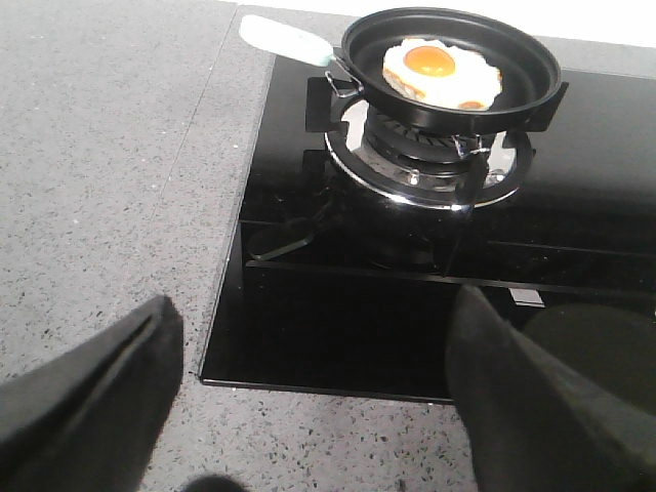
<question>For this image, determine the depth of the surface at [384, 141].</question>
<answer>403 mm</answer>
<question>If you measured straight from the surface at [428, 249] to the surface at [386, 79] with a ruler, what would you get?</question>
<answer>138 mm</answer>
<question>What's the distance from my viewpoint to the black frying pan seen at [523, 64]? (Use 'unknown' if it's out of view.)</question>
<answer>409 mm</answer>
